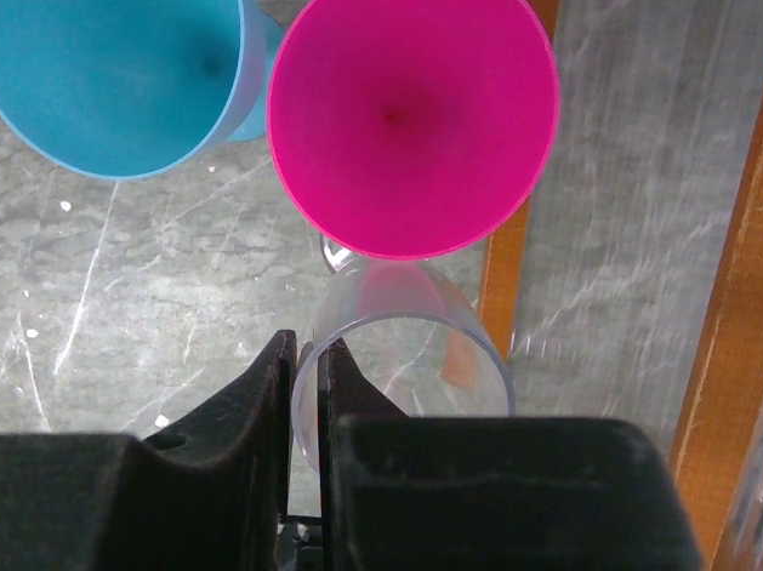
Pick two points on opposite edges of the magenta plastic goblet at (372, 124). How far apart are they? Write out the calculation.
Real size ≈ 8.1 cm
Edge pixels: (268, 124), (557, 124)
Size in pixels = 557 - 268 = 289 px
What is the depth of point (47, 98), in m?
0.165
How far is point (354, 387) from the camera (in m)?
0.100
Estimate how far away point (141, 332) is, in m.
0.353
